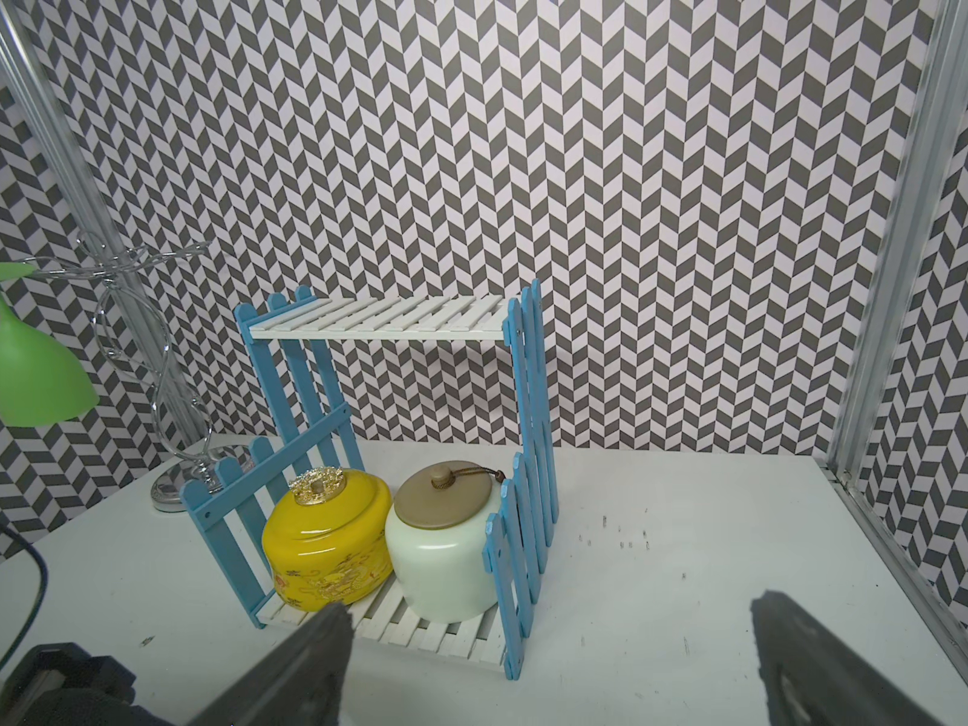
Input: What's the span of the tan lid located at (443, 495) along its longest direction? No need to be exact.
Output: 10 centimetres
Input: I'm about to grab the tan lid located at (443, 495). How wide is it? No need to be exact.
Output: 6 centimetres
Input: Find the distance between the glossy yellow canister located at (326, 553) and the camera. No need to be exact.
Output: 39 centimetres
